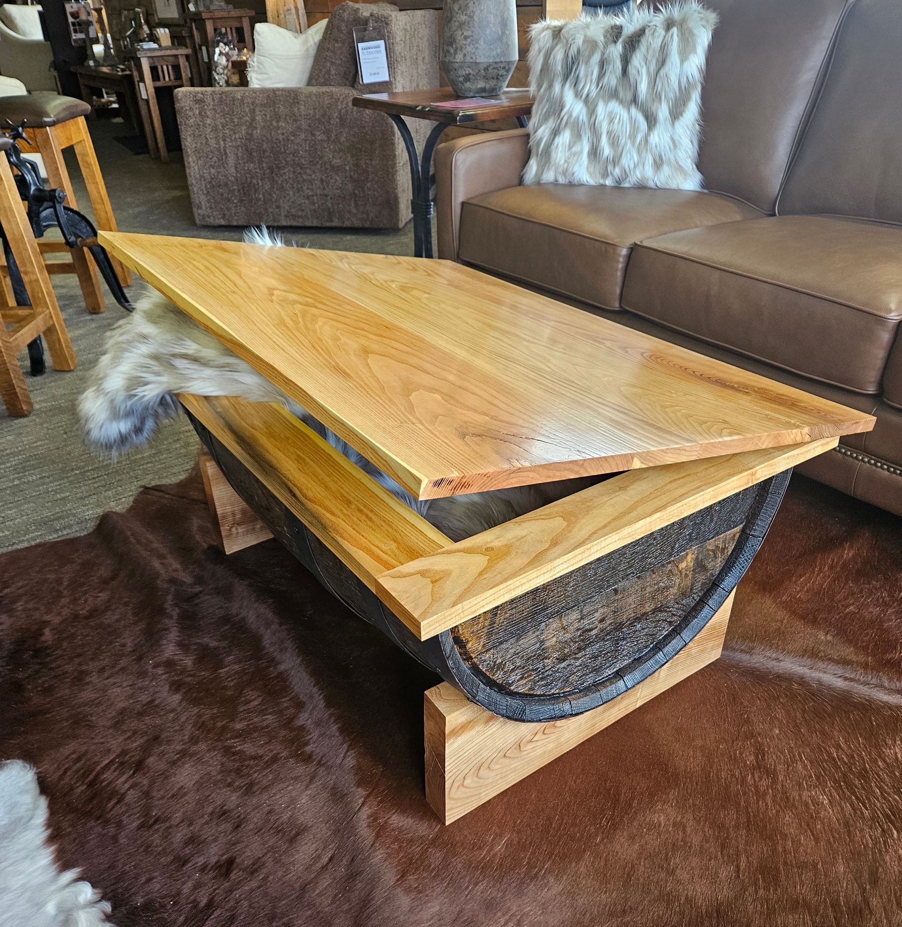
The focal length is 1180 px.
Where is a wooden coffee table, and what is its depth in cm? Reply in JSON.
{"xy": [495, 428], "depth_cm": 141.2}
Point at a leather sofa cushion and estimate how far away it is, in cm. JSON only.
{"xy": [579, 234], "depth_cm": 241.5}
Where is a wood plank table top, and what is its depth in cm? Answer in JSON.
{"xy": [467, 365], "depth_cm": 157.5}
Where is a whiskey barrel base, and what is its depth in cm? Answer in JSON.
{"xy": [559, 614], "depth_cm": 147.0}
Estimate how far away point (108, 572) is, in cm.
200.2
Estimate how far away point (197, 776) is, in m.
1.61
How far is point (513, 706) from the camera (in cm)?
147.7
